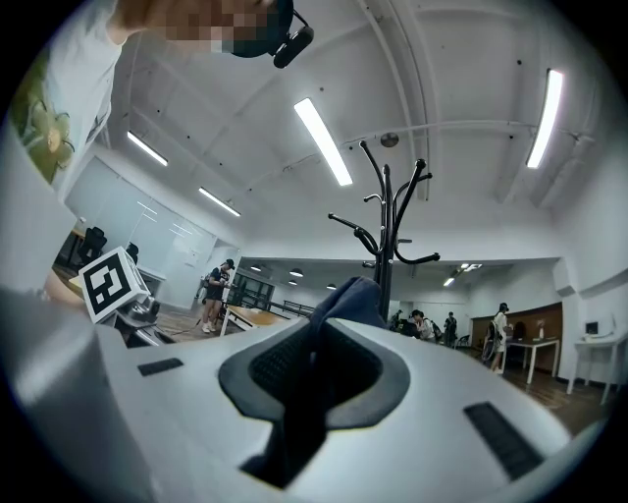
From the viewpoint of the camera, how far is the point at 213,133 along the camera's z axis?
7.390ft

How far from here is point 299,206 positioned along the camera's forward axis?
3.82 meters

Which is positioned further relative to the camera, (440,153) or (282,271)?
(282,271)

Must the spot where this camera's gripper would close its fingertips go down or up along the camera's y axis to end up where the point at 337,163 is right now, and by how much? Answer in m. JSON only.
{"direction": "up", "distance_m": 1.127}

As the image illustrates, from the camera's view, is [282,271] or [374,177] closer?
[374,177]

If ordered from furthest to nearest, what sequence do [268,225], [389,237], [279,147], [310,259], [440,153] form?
[268,225]
[310,259]
[279,147]
[440,153]
[389,237]

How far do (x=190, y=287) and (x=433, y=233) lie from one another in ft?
19.97

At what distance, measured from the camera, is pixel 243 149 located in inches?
101.71

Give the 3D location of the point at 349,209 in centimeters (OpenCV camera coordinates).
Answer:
(74.1, -88.7, 321.0)

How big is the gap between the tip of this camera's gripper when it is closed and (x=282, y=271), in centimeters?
535.6

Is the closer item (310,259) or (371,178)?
(371,178)

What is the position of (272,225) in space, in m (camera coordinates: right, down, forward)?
(-1.420, -0.762, 4.582)

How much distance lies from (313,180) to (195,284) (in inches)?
173.47

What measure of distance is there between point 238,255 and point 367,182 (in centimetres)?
469.4

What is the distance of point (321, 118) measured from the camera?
4.079ft

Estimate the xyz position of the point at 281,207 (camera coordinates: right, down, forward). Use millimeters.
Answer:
(-1011, -1180, 4052)

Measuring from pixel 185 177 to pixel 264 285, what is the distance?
4335 millimetres

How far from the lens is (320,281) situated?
4587 millimetres

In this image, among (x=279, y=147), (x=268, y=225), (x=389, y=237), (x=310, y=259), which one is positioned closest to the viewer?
(x=389, y=237)

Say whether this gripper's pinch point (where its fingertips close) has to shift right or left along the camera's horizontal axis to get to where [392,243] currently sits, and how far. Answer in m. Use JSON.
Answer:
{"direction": "right", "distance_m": 0.203}

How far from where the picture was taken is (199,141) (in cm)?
244.6

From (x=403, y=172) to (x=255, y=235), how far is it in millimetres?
4667

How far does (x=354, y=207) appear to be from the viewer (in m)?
3.16

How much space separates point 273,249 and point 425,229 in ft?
12.39

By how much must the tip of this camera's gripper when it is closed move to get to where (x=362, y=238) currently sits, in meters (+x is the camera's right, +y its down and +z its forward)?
(0.111, -0.078, 0.219)

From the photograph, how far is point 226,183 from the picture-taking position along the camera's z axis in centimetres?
361.0

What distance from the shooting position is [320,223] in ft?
11.84
